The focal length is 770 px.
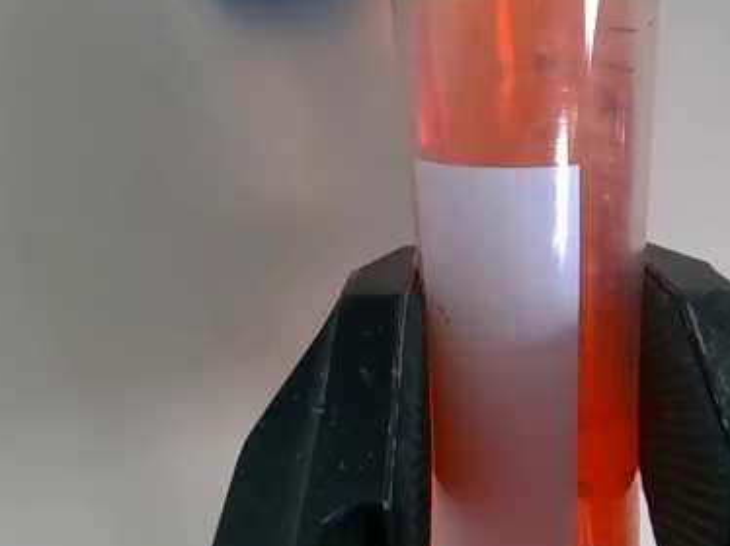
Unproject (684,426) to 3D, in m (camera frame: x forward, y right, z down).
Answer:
(0.070, 0.029, 0.014)

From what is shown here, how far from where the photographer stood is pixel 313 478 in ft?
0.207

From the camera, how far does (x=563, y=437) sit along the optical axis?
0.079 m

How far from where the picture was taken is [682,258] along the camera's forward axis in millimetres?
84

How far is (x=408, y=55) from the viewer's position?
0.078 meters

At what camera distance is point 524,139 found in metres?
0.071

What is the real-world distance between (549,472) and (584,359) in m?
0.013

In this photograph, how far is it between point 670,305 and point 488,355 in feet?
0.061

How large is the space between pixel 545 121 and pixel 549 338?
0.021 metres

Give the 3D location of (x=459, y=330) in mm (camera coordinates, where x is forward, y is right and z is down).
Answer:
(79, 10, 6)

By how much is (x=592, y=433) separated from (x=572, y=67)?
0.037 metres

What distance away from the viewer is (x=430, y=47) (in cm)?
7.4

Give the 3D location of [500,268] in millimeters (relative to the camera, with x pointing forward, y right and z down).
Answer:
(74, 13, 0)

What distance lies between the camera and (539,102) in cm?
7.0

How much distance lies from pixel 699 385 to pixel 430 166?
0.033 metres

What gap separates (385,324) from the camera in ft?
0.250

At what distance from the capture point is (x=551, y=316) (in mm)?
75

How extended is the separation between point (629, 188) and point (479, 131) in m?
0.016
